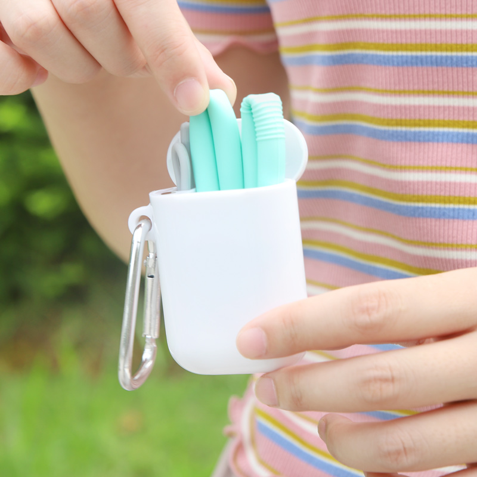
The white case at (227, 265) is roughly 62 mm across.
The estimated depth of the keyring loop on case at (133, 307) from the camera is 294 mm.
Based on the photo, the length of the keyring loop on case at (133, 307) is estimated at 62 mm.
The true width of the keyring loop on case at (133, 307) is 13 mm.
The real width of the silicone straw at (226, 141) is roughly 9 mm.
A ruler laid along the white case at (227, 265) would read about 89 mm.
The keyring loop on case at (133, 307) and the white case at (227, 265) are 46 mm apart.
